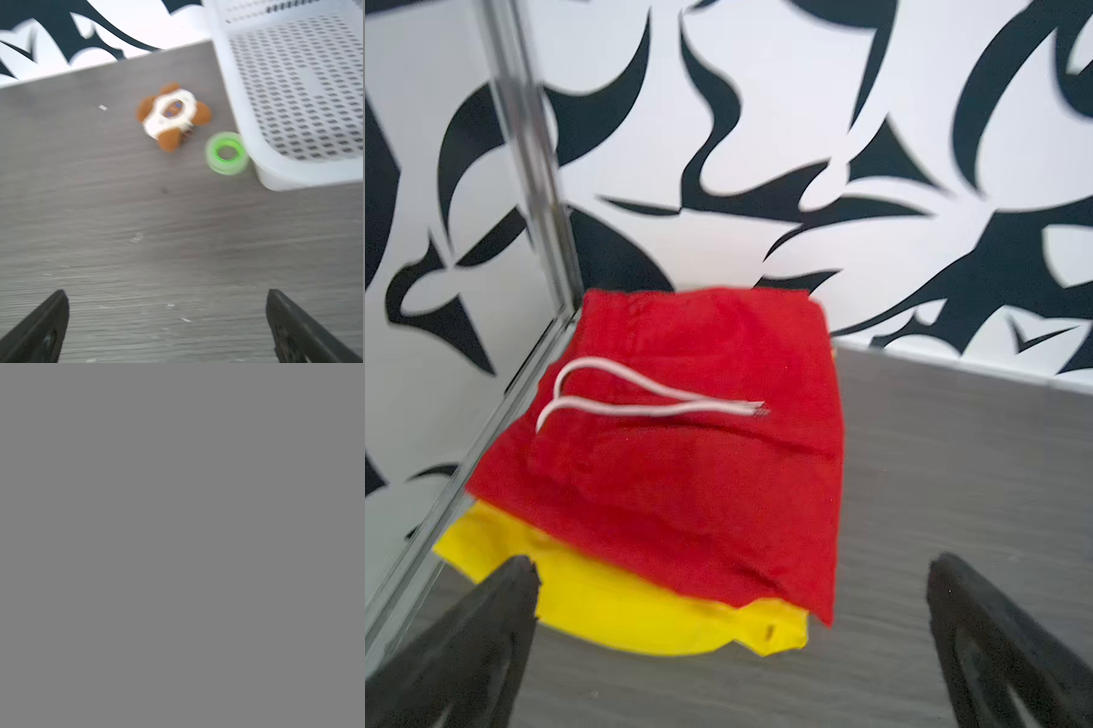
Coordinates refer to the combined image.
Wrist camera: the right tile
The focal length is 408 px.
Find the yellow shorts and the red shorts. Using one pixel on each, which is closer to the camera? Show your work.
Yellow shorts: at (635, 606), depth ≈ 29.3 cm
Red shorts: at (685, 454), depth ≈ 34.1 cm
Compare the depths: 29.3 < 34.1
Answer: yellow shorts
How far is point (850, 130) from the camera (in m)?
0.389
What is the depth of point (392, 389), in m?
0.336
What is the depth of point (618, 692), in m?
0.283
